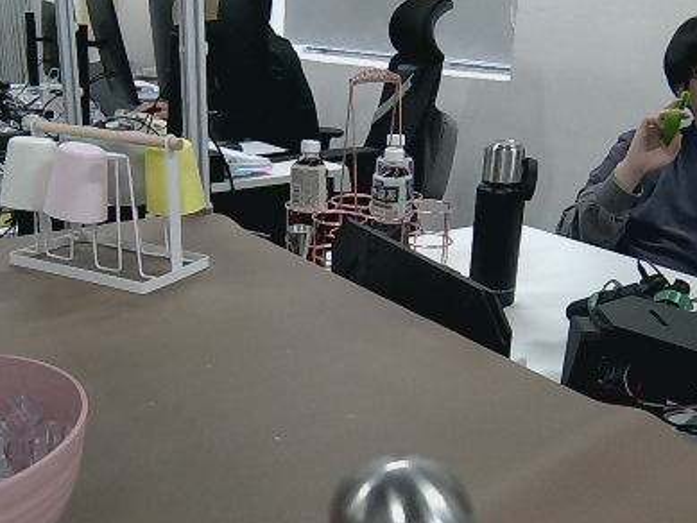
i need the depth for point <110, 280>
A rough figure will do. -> 100 centimeters
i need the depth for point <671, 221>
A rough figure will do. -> 172 centimeters
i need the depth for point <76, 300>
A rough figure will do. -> 95 centimeters
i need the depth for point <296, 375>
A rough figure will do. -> 77 centimeters
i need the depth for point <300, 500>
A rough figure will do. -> 58 centimeters
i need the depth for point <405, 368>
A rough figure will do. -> 80 centimeters
